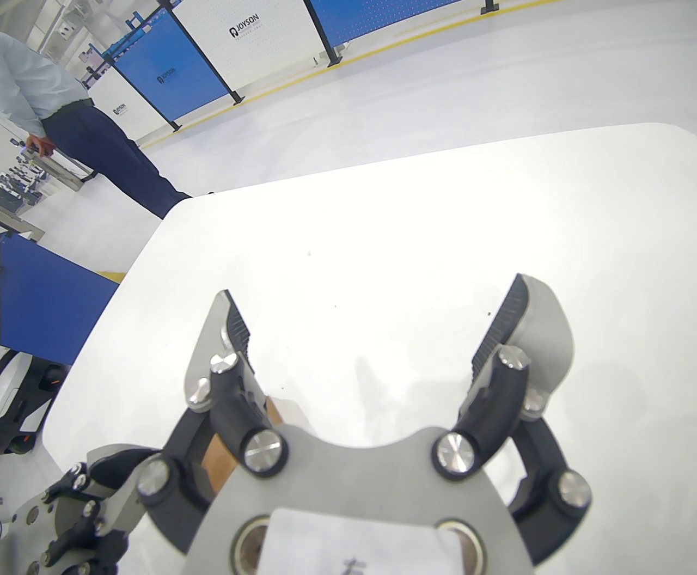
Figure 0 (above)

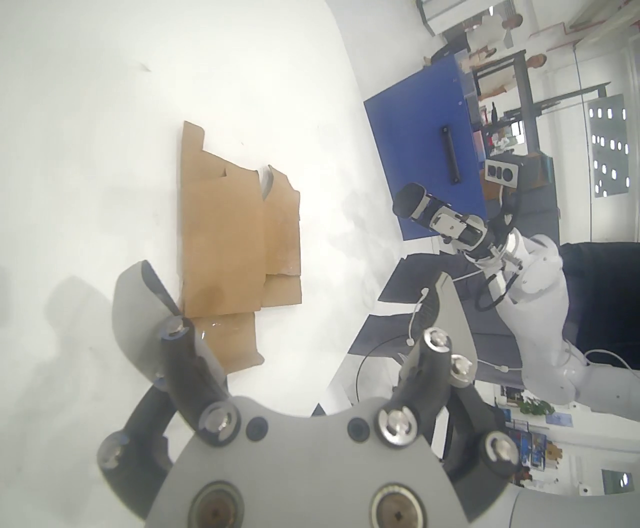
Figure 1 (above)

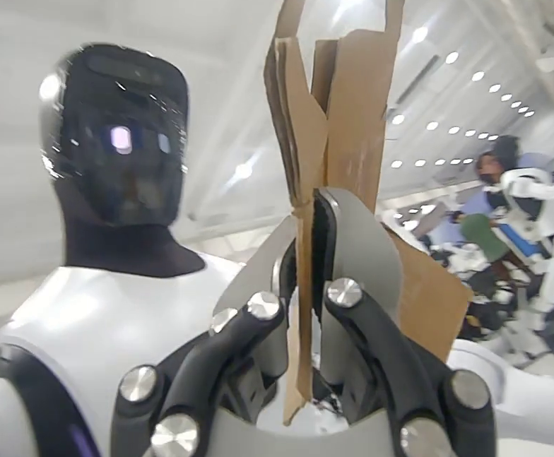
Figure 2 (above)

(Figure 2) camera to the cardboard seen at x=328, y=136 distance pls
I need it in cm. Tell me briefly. The range from the camera to the cardboard seen at x=328, y=136 is 12 cm.
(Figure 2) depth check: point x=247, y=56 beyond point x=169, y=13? Yes.
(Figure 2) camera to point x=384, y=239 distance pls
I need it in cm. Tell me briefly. Along the camera's viewing axis, point x=384, y=239 is 10 cm out.
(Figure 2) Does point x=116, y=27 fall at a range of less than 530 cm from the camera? Yes.
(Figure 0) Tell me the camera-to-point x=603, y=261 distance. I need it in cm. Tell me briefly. Looking through the camera, point x=603, y=261 is about 23 cm away.
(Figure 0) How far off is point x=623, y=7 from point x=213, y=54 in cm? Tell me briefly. Going straight from point x=213, y=54 to point x=623, y=7 covers 372 cm.
